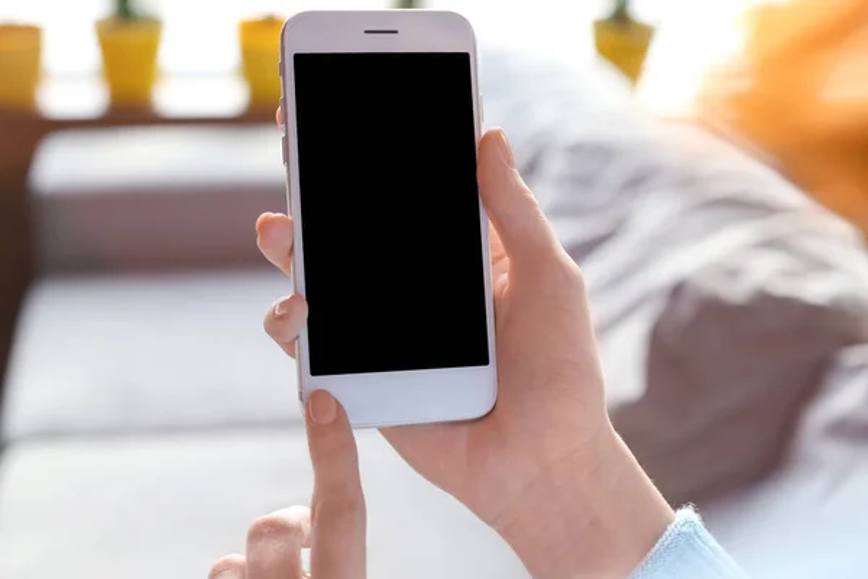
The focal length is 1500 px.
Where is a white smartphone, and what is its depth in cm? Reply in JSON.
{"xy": [388, 213], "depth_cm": 50.6}
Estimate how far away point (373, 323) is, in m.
0.505
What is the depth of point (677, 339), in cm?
56.9
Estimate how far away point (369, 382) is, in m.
0.502
